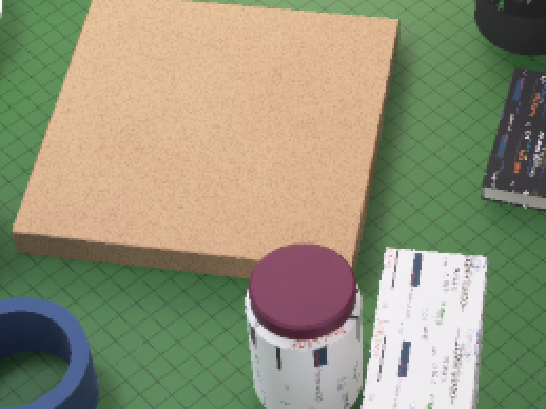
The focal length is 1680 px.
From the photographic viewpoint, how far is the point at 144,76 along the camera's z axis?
1.285 meters

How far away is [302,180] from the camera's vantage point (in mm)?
1210

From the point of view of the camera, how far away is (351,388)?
1.093 meters

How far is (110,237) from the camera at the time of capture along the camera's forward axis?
3.892 feet
